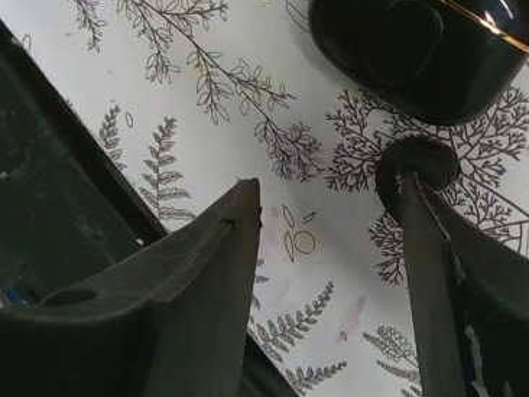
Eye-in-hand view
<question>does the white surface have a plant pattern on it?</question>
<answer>Yes, leaves and branches.</answer>
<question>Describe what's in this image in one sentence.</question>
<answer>Two dark gripper fingers reach over a white surface printed with leafy branches and ferns, with a glossy black rounded object at the top right and a small dark curved item by the right finger.</answer>
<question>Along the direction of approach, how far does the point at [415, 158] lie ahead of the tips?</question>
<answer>11mm.</answer>
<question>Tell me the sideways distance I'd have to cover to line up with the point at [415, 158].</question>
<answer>23mm to the right.</answer>
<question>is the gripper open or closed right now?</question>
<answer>The gripper is open, with a clear gap between its fingers.</answer>
